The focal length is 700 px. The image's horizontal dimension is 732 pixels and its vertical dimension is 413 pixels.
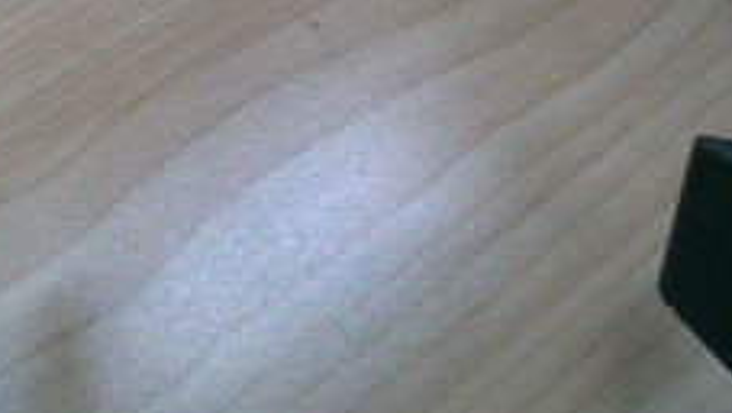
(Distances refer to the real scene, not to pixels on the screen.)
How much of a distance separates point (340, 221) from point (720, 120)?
0.077 metres

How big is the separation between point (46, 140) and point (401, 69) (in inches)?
2.70

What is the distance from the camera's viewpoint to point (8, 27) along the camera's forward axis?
13.0 centimetres

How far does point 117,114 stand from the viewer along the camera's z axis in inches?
4.96

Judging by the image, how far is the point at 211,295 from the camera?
0.117m

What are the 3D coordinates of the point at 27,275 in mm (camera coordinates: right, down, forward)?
(-57, 12, 113)

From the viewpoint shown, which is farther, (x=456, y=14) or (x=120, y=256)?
(x=456, y=14)

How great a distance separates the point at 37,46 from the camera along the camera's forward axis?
0.129 metres

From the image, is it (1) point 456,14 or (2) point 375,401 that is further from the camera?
(1) point 456,14

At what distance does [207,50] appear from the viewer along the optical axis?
0.133m

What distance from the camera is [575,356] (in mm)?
121

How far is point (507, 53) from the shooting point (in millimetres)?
142

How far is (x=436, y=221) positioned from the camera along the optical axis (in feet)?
0.416

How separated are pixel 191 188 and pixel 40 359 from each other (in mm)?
38

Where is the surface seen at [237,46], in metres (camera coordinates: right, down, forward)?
(-0.026, -0.031, 0.135)

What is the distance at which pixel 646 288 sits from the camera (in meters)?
0.127

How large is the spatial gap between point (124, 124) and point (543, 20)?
0.086 metres

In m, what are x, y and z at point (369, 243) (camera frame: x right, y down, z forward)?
(0.000, 0.006, 0.124)
